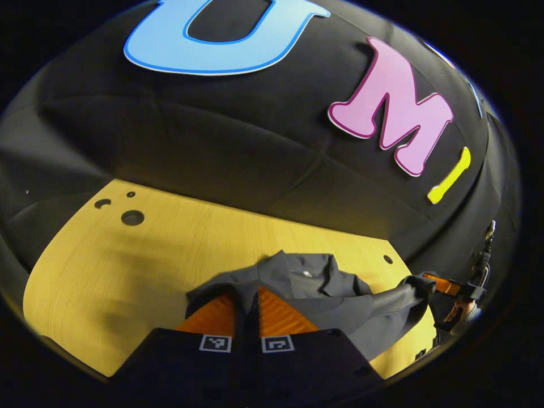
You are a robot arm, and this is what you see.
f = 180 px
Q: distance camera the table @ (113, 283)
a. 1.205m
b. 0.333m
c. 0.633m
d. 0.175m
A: d
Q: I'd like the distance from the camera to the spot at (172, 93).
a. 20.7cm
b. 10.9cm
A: a
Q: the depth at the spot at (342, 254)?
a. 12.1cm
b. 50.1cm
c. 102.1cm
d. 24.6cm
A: b
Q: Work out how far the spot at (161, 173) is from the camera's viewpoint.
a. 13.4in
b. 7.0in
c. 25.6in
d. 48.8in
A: a
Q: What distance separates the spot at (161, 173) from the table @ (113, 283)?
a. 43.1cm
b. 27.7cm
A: b
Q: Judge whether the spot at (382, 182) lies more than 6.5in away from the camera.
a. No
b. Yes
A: b
